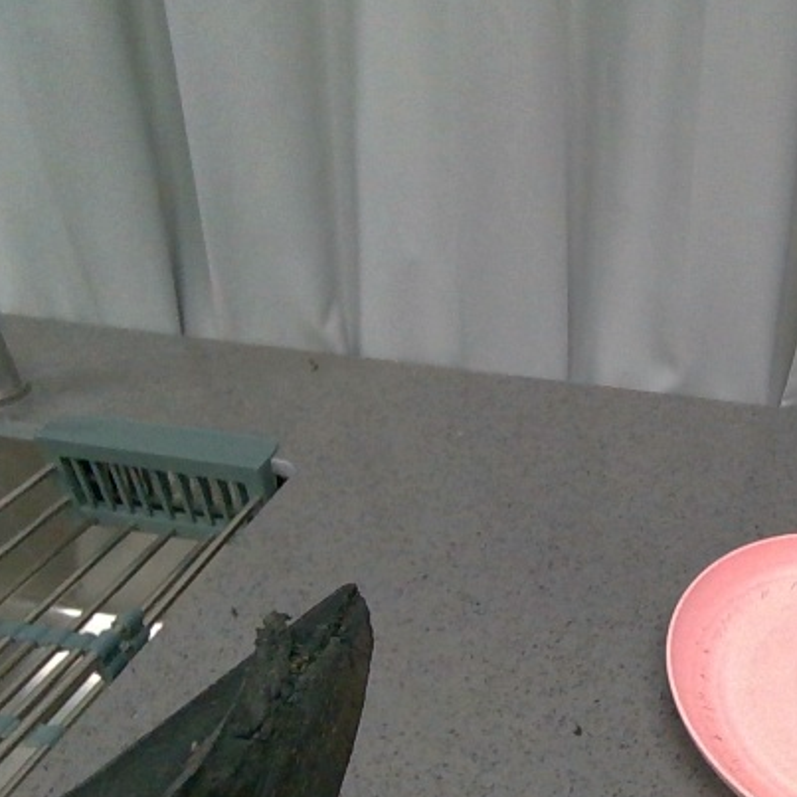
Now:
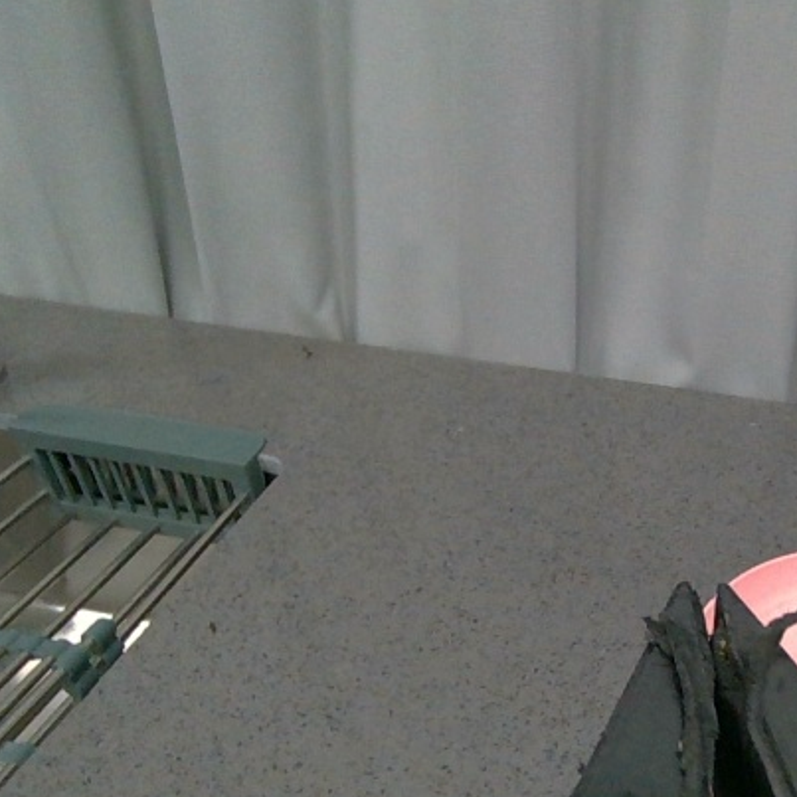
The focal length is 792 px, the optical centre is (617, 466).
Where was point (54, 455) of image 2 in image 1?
[77, 463]
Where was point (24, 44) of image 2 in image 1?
[51, 81]
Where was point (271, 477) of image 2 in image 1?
[283, 480]
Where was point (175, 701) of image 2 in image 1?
[202, 677]
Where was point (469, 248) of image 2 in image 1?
[467, 264]
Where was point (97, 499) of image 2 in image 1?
[117, 504]
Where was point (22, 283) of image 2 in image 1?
[41, 304]
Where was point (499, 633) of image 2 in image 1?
[500, 614]
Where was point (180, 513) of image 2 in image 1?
[196, 516]
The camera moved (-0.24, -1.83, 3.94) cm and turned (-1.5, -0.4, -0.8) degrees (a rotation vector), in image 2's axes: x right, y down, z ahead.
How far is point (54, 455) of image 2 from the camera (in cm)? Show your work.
Match in image 1: (77, 463)
Lens distortion: small
With the camera's turn undone = (77, 463) rotated by (1.5, 0.4, 0.8) degrees = (85, 435)
Shift in x = 85 - 54 = 31 px
Pixels from centre = 85 - 617 = -532 px
Depth = (focal length * move right - pixels from centre * move ahead) / shift = (792 * (-0.24) - (-532) * 3.94) / 31 = (-190.08 - (-2096.08)) / 31 = 1906 / 31 = 61.5 cm
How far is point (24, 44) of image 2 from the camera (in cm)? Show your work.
Match in image 1: (51, 81)
Lens distortion: small
With the camera's turn undone = (51, 81) rotated by (1.5, 0.4, 0.8) degrees = (57, 49)
Shift in x = 57 - 24 = 33 px
Pixels from centre = 57 - 617 = -560 px
Depth = (focal length * move right - pixels from centre * move ahead) / shift = (792 * (-0.24) - (-560) * 3.94) / 33 = (-190.08 - (-2206.4)) / 33 = 2016.32 / 33 = 61.1 cm
